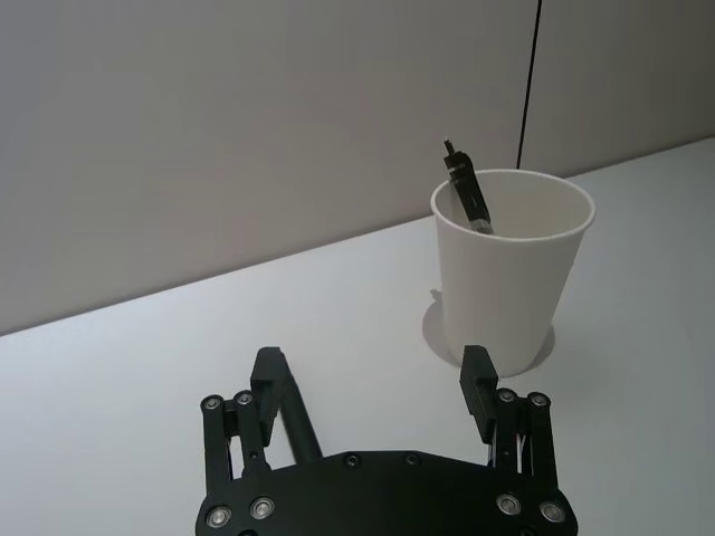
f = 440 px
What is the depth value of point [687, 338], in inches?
12.0 in

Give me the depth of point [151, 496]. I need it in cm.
24.2 cm

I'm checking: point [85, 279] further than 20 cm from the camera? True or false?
True

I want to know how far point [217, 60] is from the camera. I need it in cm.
32.8 cm

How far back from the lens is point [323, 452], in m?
0.255 m

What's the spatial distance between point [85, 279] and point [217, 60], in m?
0.214 m

